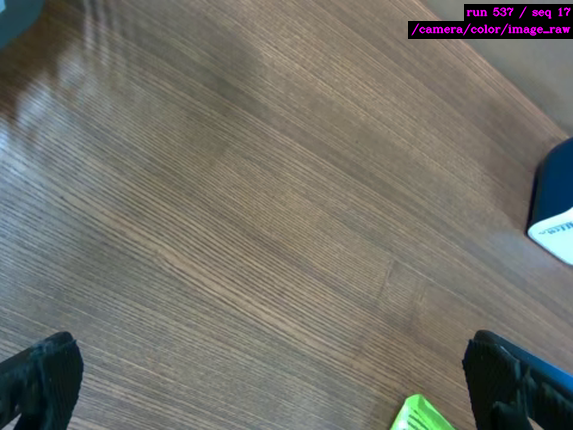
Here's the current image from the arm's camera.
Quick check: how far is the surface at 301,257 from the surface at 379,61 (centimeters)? 21.4
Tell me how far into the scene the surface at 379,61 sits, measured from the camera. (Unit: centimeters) 37.4
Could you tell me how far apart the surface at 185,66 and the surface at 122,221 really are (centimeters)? 12.6
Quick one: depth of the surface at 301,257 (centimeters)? 28.8
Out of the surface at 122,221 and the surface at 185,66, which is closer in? surface at 122,221
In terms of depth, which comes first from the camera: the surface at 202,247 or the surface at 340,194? surface at 202,247
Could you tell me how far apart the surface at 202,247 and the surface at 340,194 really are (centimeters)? 12.2
